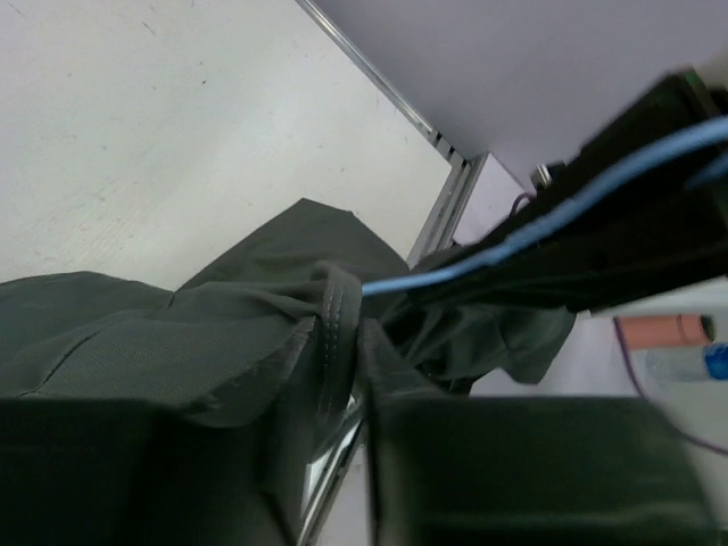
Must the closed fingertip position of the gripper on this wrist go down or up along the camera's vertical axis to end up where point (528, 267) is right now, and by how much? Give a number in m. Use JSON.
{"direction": "up", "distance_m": 0.021}

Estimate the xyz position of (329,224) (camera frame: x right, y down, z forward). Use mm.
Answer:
(-29, -58, 493)

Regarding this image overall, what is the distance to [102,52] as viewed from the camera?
40.2cm

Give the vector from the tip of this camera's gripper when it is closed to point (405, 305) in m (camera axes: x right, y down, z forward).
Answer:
(0.029, -0.003, 0.063)

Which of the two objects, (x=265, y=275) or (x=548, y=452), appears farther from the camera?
(x=265, y=275)

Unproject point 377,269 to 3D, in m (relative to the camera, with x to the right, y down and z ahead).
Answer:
(0.024, -0.009, 0.494)

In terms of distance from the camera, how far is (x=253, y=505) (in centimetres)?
6.3

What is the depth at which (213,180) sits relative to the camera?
435 mm

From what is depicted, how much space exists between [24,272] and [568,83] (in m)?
0.626

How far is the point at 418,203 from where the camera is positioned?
592 mm

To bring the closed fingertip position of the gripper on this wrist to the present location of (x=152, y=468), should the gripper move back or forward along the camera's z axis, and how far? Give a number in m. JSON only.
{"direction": "back", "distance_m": 0.113}

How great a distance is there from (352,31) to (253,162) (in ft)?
0.977

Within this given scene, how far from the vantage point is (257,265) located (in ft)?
1.391

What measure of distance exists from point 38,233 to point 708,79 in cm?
41.5

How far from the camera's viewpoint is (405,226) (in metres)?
0.569

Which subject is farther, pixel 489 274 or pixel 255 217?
pixel 255 217

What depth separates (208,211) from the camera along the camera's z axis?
0.426 meters

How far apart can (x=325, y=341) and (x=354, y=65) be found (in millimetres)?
538

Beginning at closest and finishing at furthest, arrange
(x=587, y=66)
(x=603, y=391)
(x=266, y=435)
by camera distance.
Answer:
(x=266, y=435) → (x=587, y=66) → (x=603, y=391)

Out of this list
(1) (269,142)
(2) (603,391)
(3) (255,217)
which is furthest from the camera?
(2) (603,391)

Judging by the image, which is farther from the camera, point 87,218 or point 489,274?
point 87,218

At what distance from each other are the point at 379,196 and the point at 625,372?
0.585 metres

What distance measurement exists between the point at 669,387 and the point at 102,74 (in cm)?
105.0

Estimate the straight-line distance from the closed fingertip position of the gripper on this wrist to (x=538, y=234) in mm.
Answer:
90

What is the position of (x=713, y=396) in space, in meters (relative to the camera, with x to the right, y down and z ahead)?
(0.669, 0.222, 0.824)

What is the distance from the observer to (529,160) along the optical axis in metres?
0.685

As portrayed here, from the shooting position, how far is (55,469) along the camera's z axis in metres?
0.032
